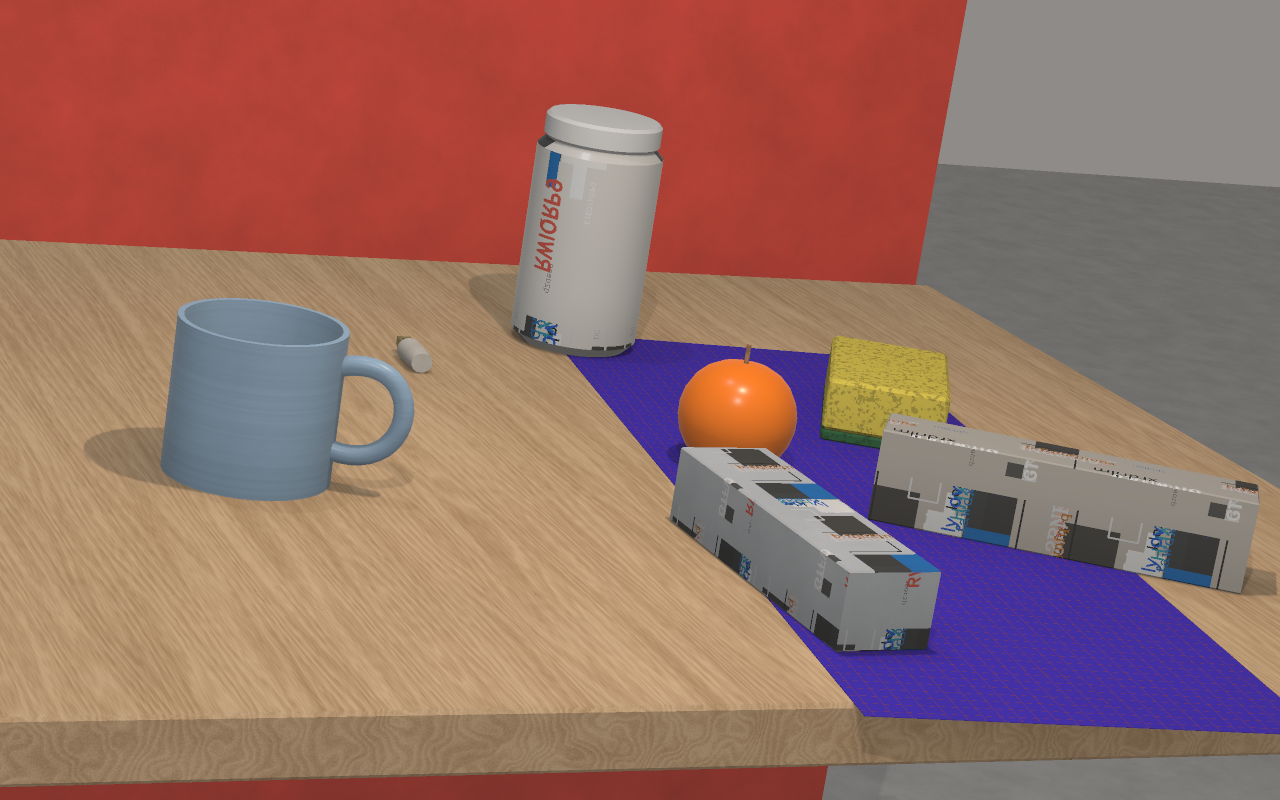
The box at (805, 549) — depth? No need to be exact.
approx. 5 feet
The jar at (588, 230) — depth? No need to be exact.
approx. 6 feet
The mug at (266, 400) — depth? No need to be exact.
approx. 5 feet
The surface at (863, 525) — depth? No need to be exact.
approx. 5 feet
The surface at (893, 333) — depth? No need to be exact.
approx. 6 feet
The surface at (885, 404) — depth? No need to be exact.
approx. 6 feet
Give me the depth of the surface at (250, 647). No need to be exact.
approx. 4 feet
Estimate the real-world distance between the surface at (250, 647) and the box at (805, 549). No need to be exact.
approx. 1 foot
